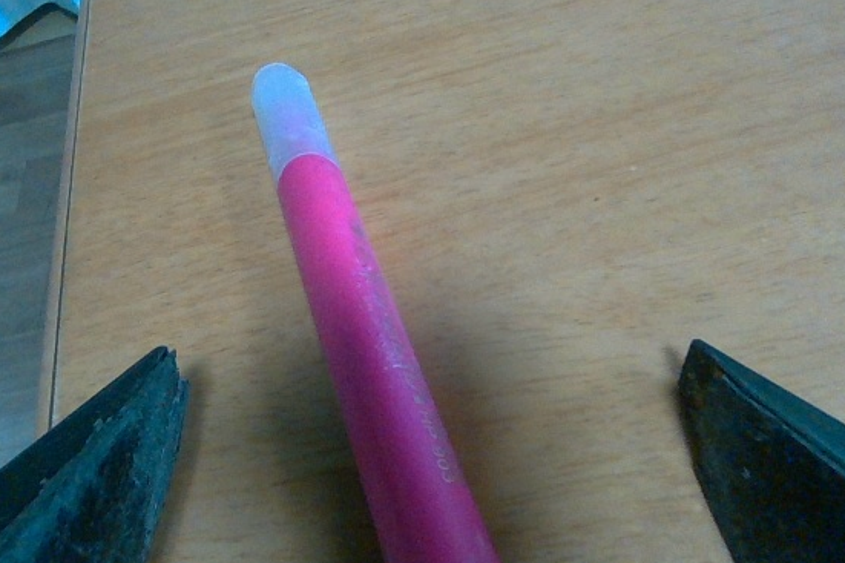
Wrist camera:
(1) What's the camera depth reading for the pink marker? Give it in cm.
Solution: 8.2 cm.
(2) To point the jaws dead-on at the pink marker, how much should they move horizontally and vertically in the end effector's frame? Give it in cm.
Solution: Right 0.2 cm, down 0.8 cm.
